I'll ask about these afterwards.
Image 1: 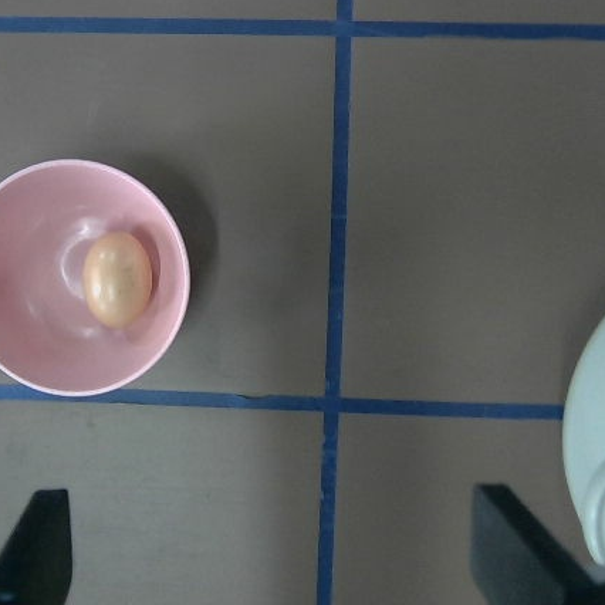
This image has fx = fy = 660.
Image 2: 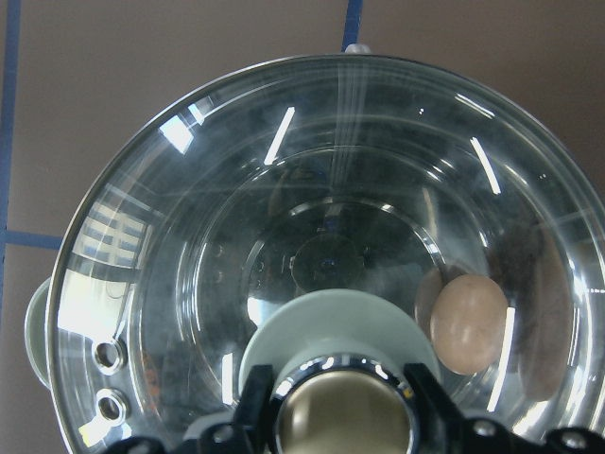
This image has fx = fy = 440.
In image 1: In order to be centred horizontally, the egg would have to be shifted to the right.
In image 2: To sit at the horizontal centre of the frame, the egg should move left.
